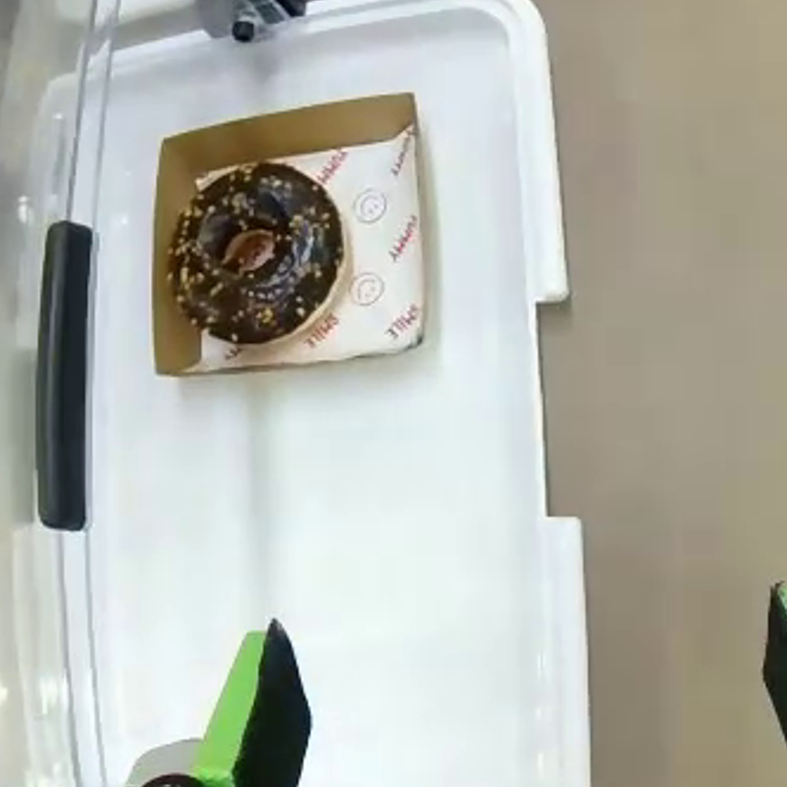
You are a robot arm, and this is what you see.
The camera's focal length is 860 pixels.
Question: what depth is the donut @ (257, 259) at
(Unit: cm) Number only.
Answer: 42.0

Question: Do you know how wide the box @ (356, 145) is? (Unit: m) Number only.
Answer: 0.143

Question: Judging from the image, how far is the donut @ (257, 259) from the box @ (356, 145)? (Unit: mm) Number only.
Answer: 79

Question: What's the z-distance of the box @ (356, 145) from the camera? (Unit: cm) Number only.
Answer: 43.4

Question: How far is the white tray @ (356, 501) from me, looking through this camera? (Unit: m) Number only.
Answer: 0.413

